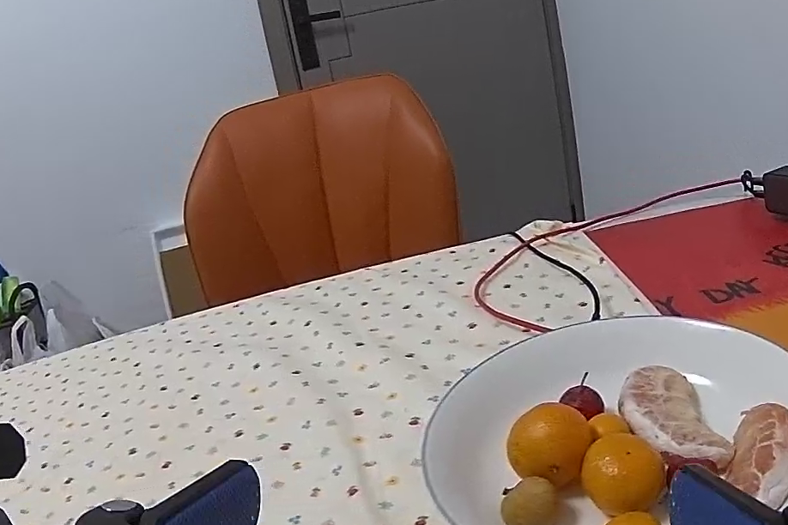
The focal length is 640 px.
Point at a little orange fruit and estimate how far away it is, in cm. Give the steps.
Position in the image: (621, 469)
Opposite edges: (597, 506), (646, 443)
Apparent size = √((646 − 597)² + (506 − 443)²) = 80 px
Physical size ≈ 3.7 cm
Depth = focal length × physical size ÷ apparent size = 640 × 3.7 ÷ 80 = 29.6 cm
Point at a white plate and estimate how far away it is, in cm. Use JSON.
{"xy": [736, 369], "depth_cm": 34.3}
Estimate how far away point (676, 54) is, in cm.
124.8
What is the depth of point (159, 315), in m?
2.009
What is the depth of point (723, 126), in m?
1.158
